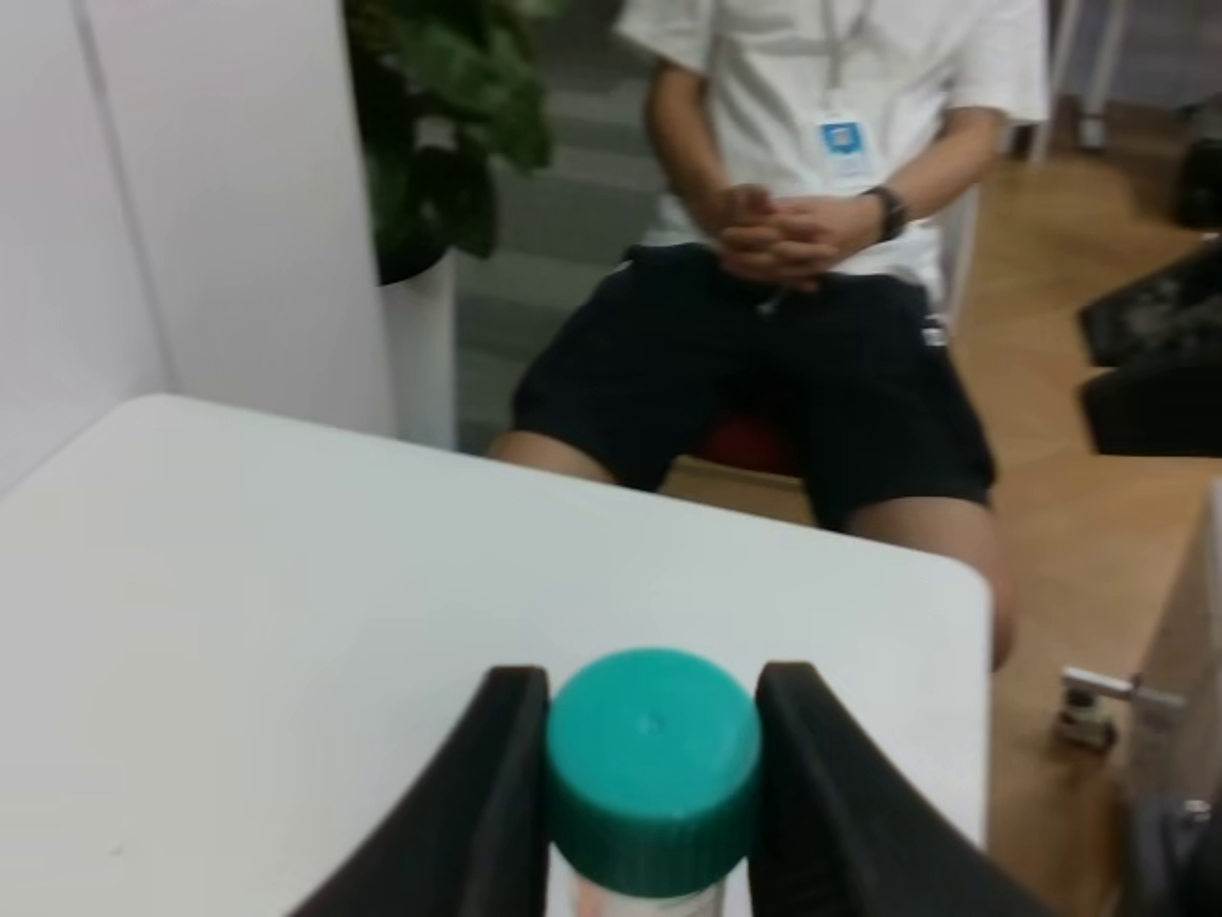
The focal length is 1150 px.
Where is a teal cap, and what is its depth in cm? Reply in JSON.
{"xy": [652, 726], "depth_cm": 10.7}
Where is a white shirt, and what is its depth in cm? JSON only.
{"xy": [923, 58], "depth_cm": 113.5}
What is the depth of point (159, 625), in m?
0.61
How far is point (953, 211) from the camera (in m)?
1.29
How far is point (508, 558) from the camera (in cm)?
65.5
